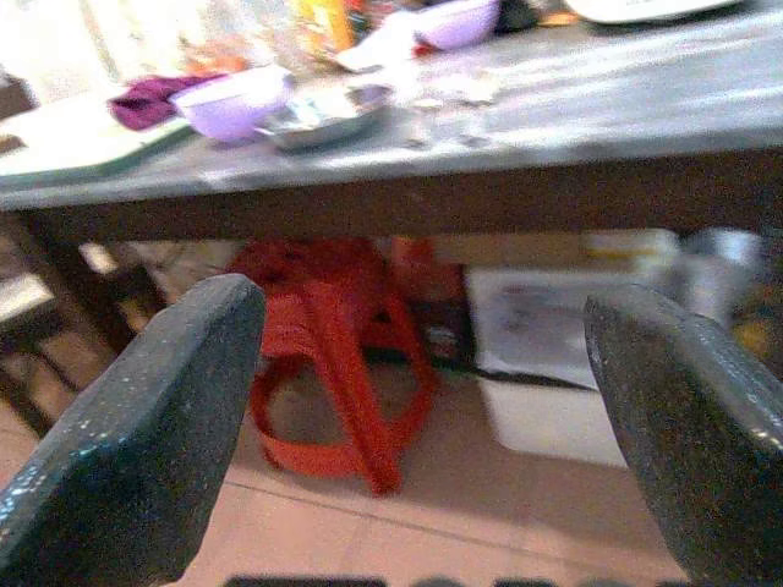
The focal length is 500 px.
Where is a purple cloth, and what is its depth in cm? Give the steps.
Pixel: (142, 107)
Endpoints: (115, 118), (198, 77)
Size in the image = √((198 - 115)² + (118 - 77)²) = 93 px
Real size ≈ 14.8 cm
Distance from the camera = focal length · real size / size in the image = 500 · 14.8 / 93 = 79.6 cm
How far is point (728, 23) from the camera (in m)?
0.56
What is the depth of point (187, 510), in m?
0.07
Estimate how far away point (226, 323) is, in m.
0.08
